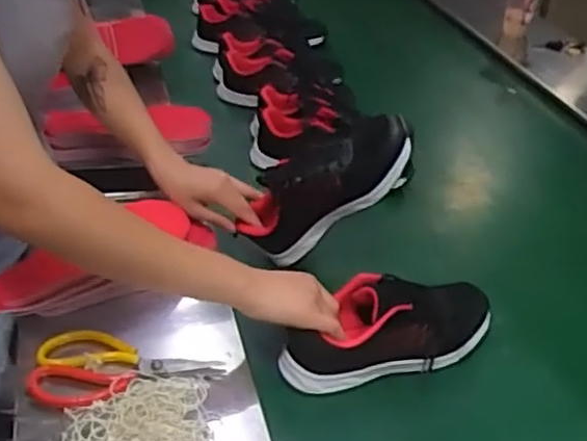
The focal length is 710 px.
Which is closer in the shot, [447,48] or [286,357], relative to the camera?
[286,357]

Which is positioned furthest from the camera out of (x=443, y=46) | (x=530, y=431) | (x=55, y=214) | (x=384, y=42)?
(x=384, y=42)

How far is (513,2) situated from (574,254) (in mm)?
914

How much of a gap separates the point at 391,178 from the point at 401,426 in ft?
0.94

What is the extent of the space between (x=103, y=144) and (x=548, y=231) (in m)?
0.70

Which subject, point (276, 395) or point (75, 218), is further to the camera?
point (276, 395)

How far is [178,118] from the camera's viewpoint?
113.7 cm

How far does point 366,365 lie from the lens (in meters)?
0.79

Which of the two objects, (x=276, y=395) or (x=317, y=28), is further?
(x=317, y=28)

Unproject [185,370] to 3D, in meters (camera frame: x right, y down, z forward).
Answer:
(-0.115, 0.160, 0.760)

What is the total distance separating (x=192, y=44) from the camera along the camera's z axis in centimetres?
158.8

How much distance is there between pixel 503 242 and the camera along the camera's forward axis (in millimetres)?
1093

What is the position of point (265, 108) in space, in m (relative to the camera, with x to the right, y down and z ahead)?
(-0.045, -0.181, 1.160)

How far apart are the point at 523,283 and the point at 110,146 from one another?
0.65 meters

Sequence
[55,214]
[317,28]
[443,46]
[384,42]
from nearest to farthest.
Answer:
[55,214] → [317,28] → [443,46] → [384,42]

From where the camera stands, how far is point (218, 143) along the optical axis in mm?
1273

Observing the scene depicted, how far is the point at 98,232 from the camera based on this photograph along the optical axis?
0.66 metres

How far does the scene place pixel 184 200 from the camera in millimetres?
914

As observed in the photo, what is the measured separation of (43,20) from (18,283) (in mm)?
283

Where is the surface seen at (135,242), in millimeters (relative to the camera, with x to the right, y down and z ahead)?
(-150, 21, 677)

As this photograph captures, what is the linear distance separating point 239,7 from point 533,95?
0.67m

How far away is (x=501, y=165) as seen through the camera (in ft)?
4.14

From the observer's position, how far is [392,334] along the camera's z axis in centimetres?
79.3
